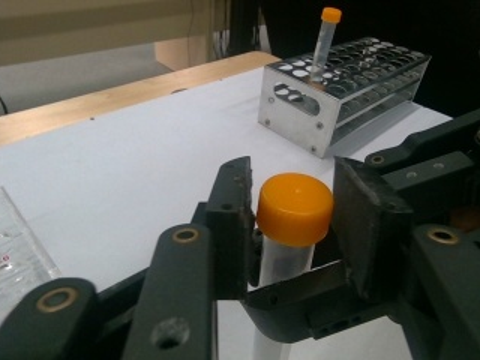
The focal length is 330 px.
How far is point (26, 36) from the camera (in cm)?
122.0
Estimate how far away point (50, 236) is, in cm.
24.8
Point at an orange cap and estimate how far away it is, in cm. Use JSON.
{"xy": [296, 197], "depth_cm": 9.0}
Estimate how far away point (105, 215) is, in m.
0.270
